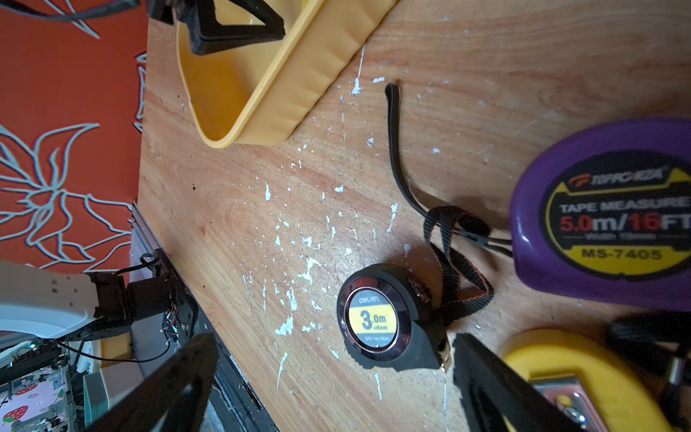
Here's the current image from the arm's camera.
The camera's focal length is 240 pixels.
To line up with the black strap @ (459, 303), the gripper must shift right.
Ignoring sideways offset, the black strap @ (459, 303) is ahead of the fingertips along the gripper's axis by 45mm.
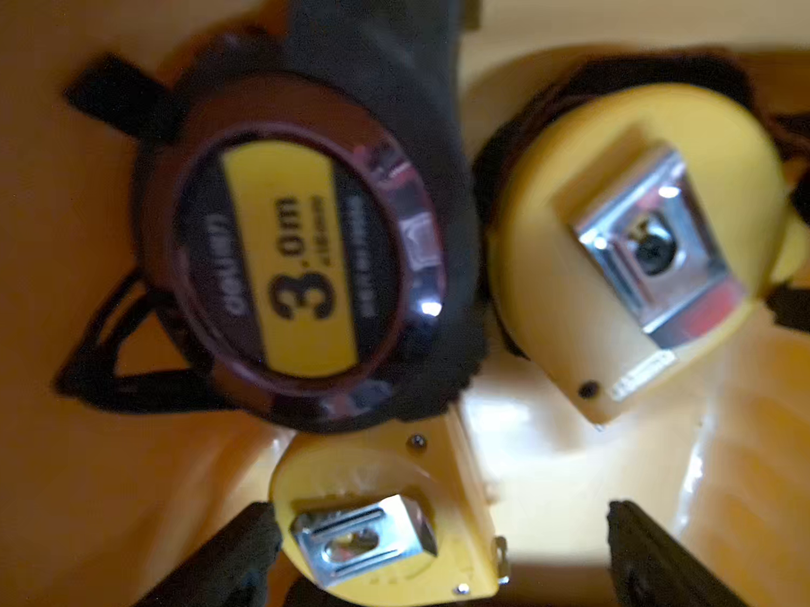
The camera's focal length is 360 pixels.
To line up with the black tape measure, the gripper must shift left.
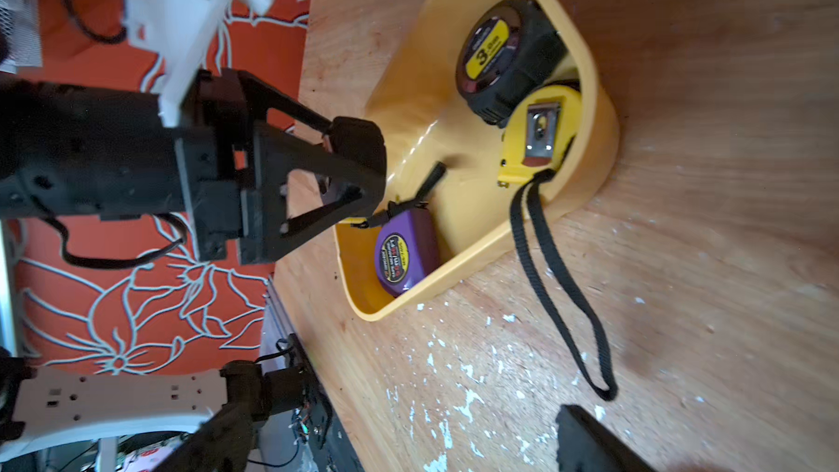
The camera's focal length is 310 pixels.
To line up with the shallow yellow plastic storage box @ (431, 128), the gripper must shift right.
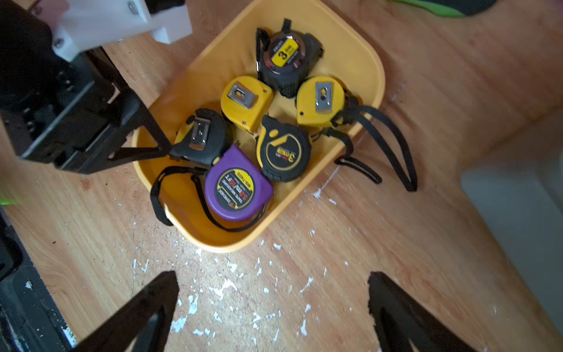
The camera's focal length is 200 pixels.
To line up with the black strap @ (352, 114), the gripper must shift right.
